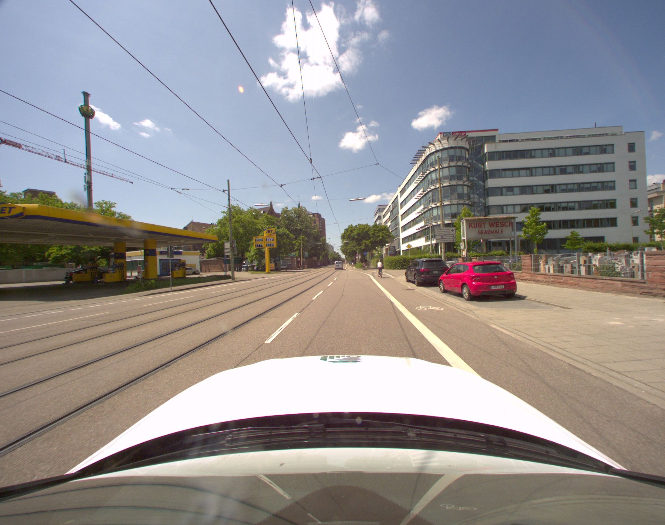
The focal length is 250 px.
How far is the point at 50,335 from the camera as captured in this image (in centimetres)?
606

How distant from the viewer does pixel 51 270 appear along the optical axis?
132ft

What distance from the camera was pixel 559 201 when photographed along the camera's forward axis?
1668 inches

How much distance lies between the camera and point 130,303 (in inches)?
458

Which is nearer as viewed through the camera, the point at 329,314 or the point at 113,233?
the point at 329,314

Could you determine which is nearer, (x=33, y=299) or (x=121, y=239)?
(x=33, y=299)

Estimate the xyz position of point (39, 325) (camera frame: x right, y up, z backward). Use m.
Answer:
(-8.63, -1.86, -7.21)

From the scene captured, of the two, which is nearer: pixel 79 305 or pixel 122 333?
pixel 122 333

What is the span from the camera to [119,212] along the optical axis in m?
56.1

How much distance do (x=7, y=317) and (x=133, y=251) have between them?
1606 inches

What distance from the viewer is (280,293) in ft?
43.4

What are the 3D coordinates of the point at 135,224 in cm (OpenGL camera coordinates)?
(-1722, 305, -2125)

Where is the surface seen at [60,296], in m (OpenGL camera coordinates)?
(-17.68, -2.26, -15.92)

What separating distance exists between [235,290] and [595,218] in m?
57.3

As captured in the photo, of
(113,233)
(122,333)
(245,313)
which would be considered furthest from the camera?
(113,233)

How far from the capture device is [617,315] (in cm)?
576

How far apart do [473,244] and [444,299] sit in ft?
105

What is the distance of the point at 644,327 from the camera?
483cm

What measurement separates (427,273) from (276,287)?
9583 millimetres

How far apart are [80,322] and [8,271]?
4973cm

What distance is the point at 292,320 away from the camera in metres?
6.87

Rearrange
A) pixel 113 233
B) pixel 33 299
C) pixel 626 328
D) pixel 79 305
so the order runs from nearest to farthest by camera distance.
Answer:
1. pixel 626 328
2. pixel 79 305
3. pixel 33 299
4. pixel 113 233

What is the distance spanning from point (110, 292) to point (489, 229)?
96.9ft
